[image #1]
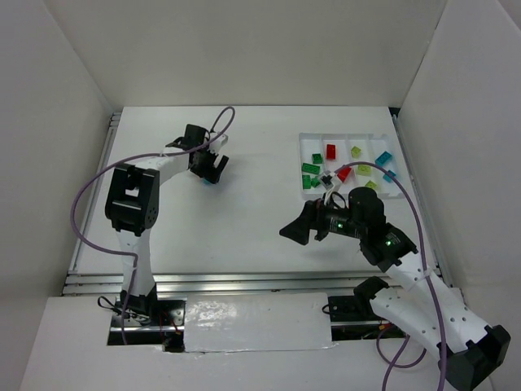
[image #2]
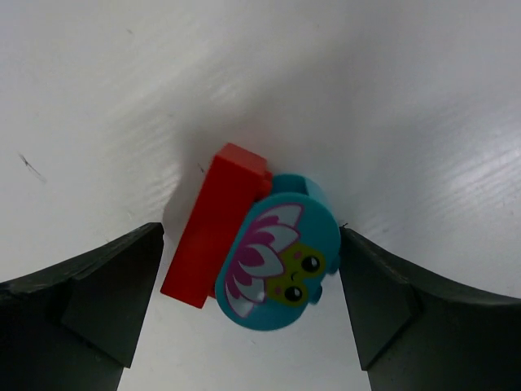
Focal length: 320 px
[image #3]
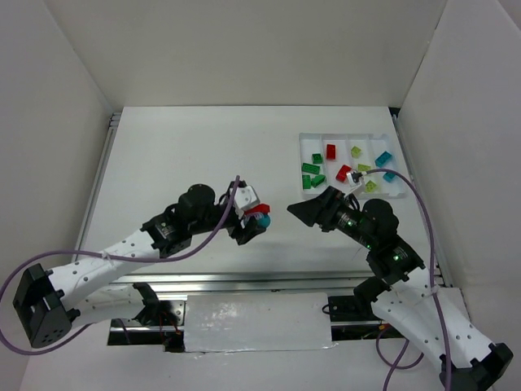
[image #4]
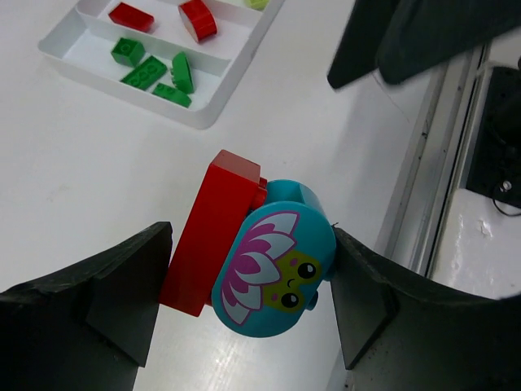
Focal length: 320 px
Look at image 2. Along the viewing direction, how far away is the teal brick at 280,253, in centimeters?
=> 12.4 centimeters.
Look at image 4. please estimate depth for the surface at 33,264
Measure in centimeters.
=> 36.7 centimeters.
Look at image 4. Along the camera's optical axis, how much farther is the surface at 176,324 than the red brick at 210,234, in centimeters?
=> 22.0 centimeters.
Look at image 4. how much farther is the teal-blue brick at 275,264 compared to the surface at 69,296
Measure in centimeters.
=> 4.9 centimeters.
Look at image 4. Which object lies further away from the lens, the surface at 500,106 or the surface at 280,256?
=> The surface at 500,106.
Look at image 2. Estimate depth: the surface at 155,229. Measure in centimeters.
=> 14.2 centimeters.
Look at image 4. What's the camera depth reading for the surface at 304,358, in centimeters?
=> 32.3 centimeters.
